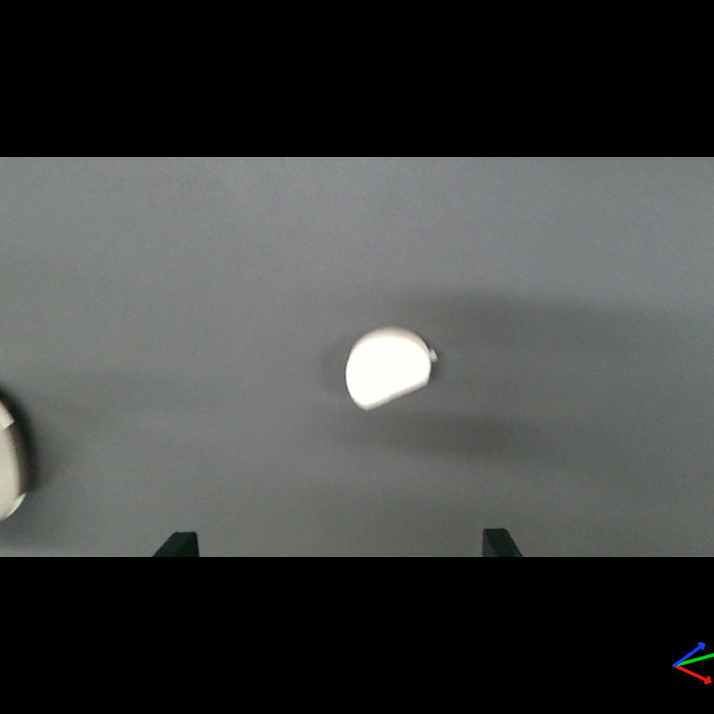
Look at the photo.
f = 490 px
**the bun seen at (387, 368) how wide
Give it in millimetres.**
66

